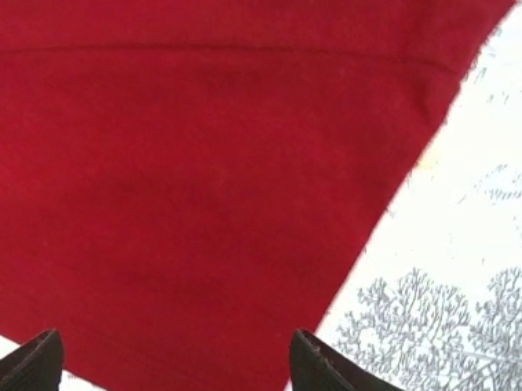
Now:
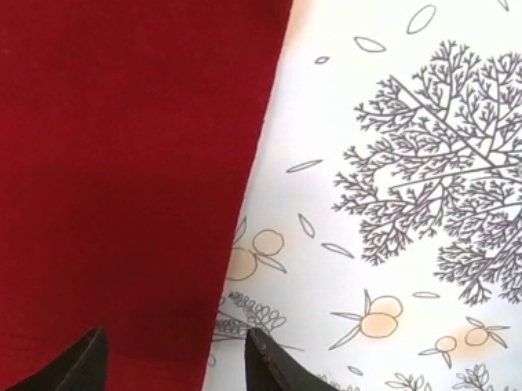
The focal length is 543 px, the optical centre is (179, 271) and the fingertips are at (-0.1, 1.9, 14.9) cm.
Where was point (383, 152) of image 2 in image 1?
[369, 318]
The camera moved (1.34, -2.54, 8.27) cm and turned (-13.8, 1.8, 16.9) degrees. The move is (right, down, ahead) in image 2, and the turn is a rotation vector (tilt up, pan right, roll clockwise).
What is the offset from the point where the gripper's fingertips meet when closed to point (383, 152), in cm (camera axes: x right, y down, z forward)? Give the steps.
Same point in image 1: (369, 318)
Lens distortion: small
With the camera's turn undone = (369, 318) rotated by (13.8, -1.8, -16.9) degrees = (340, 133)
Shift in x = 340 - 383 = -43 px
Pixels from centre = 340 - 179 = 161 px
Depth = (focal length * move right - pixels from centre * move ahead) / shift = (543 * 1.34 - 161 * 8.27) / (-43) = (727.62 - 1331.47) / (-43) = -603.85 / (-43) = 14.0 cm
Right of the camera = (x - centre x) * depth / focal length = (383 - 179) * 14.0 / 543 = 5.3 cm
Down from the camera = (y - centre y) * depth / focal length = (152 - 271) * 14.0 / 543 = -3.1 cm
Offset = (right, down, depth) - fingertips = (5.3, -3.1, 14.0) - (-0.1, 1.9, 14.9) = (5.4, -5.0, -0.9) cm
Between the fingers? no
